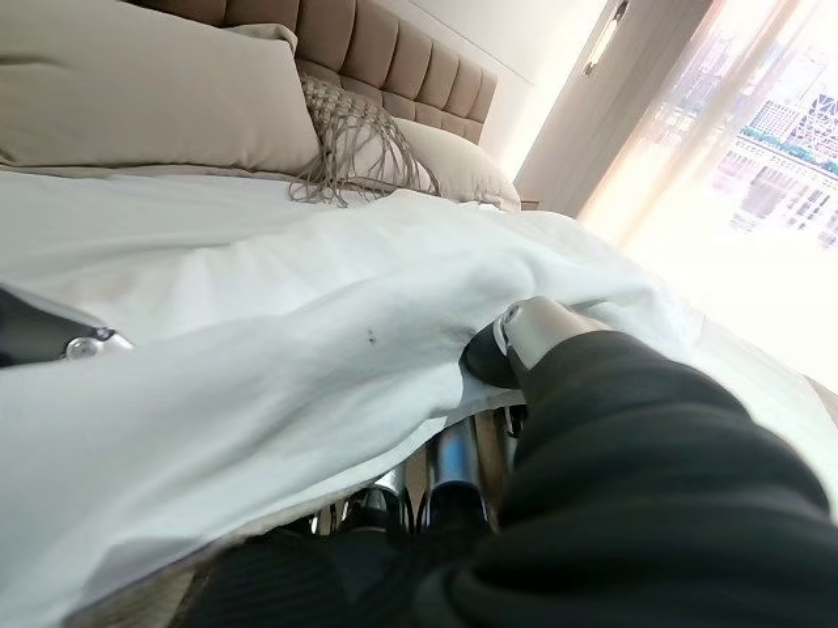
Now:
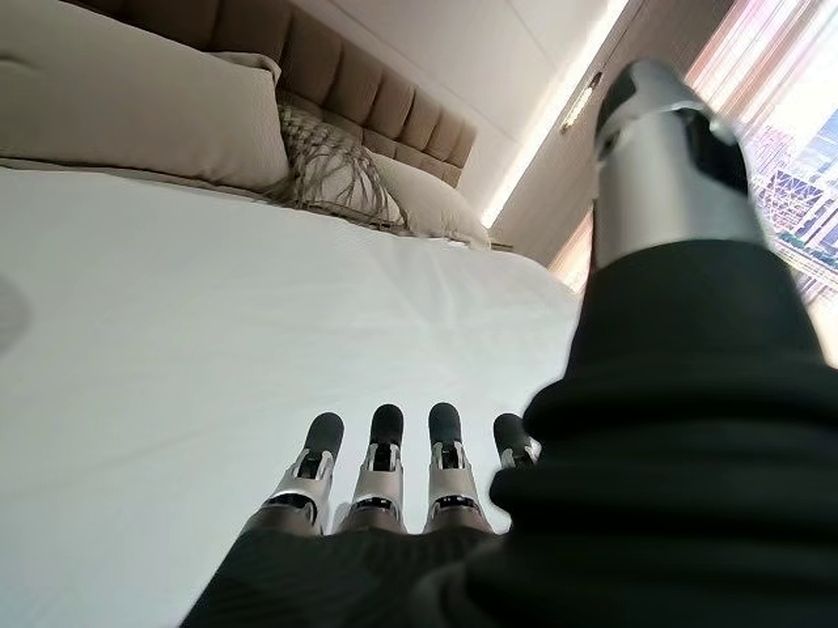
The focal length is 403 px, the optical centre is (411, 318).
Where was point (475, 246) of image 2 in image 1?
[506, 207]
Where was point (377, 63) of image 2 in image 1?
[393, 18]
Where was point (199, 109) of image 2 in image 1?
[228, 93]
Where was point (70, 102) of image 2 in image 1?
[107, 102]
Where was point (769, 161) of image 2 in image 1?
[810, 84]
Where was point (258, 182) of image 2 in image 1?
[292, 164]
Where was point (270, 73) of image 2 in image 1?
[288, 44]
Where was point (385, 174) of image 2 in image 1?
[411, 140]
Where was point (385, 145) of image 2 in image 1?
[405, 107]
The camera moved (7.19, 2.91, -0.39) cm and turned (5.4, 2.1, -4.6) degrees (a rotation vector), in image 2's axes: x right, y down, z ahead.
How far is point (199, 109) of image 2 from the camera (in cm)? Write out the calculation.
Same point in image 1: (228, 93)
Lens distortion: small
Corrected for the turn = (228, 93) rotated by (-5.4, -2.1, 4.6) degrees = (236, 124)
Disparity in x = 236 − 199 = 37 px
Pixels from centre = 236 − 411 = -175 px
Depth = (focal length × move right − pixels from centre × move ahead) ÷ disparity = (403 × 7.19 − (-175) × (-0.39)) ÷ 37 = (2897.57 − 68.25) ÷ 37 = 2829.32 ÷ 37 = 76.5 cm
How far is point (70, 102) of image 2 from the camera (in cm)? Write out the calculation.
Same point in image 1: (107, 102)
Lens distortion: small
Corrected for the turn = (107, 102) rotated by (-5.4, -2.1, 4.6) degrees = (115, 120)
Disparity in x = 115 − 70 = 45 px
Pixels from centre = 115 − 411 = -296 px
Depth = (focal length × move right − pixels from centre × move ahead) ÷ disparity = (403 × 7.19 − (-296) × (-0.39)) ÷ 45 = (2897.57 − 115.44) ÷ 45 = 2782.13 ÷ 45 = 61.8 cm
